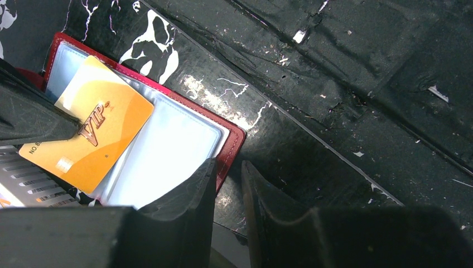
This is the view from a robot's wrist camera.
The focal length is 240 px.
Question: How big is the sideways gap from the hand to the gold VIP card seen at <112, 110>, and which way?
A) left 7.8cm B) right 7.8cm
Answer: A) left 7.8cm

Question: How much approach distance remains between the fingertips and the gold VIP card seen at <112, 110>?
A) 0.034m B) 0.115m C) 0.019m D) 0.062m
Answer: A) 0.034m

